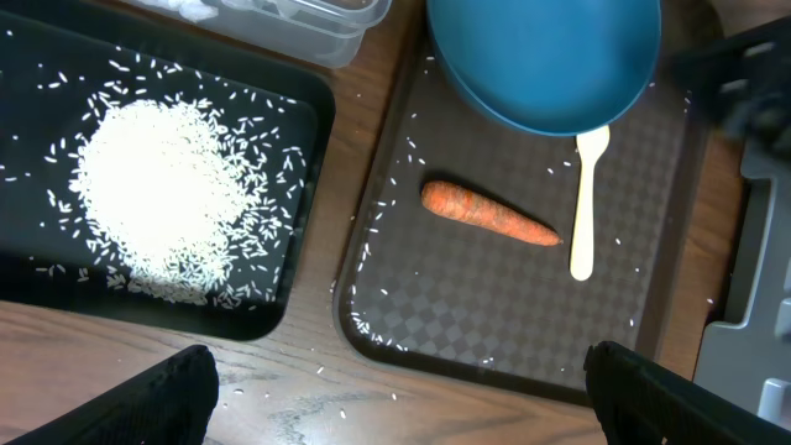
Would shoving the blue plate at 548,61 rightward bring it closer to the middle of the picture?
no
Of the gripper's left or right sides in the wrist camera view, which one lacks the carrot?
left
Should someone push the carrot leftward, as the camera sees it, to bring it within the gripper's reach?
yes
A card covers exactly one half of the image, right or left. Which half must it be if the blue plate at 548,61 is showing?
left
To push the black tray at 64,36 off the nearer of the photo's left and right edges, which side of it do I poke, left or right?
right
